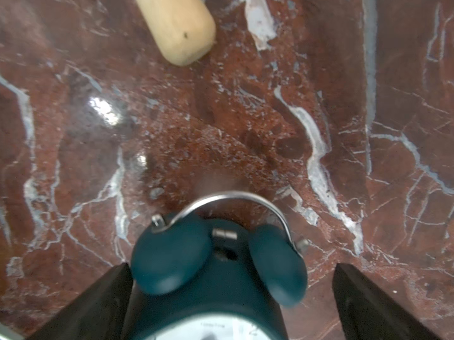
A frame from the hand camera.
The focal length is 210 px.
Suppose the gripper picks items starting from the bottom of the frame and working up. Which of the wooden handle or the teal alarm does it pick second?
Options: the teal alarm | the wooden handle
the wooden handle
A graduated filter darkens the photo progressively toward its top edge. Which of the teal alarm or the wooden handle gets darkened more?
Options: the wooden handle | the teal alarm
the wooden handle
